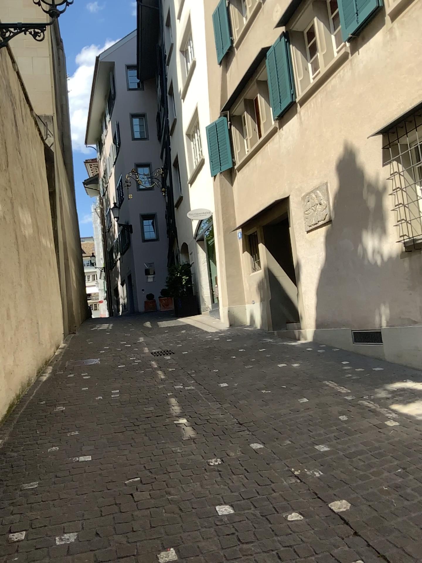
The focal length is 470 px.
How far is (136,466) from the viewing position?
3.36 meters

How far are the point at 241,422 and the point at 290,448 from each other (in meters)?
0.71

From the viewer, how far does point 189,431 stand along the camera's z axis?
4.03 metres

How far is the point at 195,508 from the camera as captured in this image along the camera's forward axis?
2758mm

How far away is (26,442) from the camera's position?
392cm

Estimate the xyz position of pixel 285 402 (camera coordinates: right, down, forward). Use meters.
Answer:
(0.73, 1.21, 4.64)

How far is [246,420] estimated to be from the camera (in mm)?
4234

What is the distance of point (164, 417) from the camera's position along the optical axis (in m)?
4.39

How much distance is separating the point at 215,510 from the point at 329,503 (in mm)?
667

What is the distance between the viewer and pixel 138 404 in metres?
4.82

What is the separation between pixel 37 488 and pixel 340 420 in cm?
246

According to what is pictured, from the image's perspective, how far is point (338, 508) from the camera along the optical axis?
269 cm

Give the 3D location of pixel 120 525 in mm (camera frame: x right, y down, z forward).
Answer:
(-506, 1367, 2611)

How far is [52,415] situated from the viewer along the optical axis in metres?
4.56

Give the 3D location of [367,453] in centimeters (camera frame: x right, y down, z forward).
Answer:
(111, 124, 337)
